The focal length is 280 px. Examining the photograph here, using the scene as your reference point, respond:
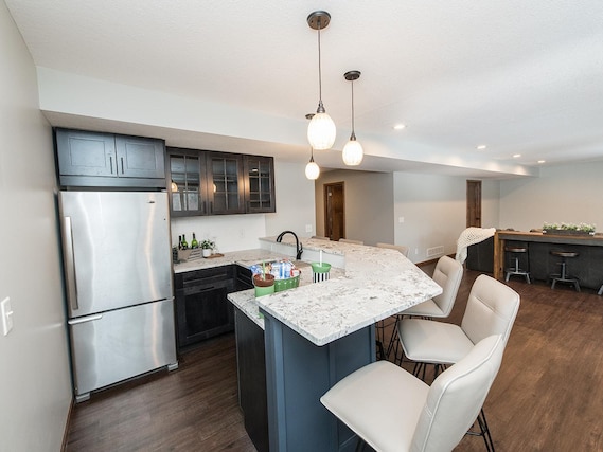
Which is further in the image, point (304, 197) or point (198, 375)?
point (304, 197)

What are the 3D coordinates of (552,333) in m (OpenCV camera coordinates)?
(2.77, 1.20, 3.18)

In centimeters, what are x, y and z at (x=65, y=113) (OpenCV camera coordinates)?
(-166, -79, 195)

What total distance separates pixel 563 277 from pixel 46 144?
6919mm

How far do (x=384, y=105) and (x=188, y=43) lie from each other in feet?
5.94

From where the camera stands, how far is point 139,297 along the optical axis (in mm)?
2467

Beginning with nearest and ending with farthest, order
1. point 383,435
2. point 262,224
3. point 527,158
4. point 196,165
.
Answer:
point 383,435, point 196,165, point 262,224, point 527,158

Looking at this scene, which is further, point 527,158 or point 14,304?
point 527,158

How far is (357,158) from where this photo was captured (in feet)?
6.99

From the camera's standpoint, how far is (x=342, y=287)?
1571mm

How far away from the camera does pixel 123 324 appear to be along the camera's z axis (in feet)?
7.88

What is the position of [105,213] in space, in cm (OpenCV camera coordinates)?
(-160, -10, 227)

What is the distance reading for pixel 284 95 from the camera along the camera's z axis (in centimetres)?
241

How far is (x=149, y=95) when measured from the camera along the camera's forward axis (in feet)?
7.33

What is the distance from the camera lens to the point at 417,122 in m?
3.30

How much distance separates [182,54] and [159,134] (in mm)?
969

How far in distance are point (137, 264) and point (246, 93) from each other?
174 centimetres

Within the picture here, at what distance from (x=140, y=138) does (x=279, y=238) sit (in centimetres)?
182

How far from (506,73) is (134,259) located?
11.0ft

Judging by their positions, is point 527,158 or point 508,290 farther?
point 527,158

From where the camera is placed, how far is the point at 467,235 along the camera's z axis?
18.1 feet

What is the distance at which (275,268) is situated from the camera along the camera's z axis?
1703mm

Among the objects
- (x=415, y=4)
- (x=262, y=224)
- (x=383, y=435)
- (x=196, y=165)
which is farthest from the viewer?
(x=262, y=224)
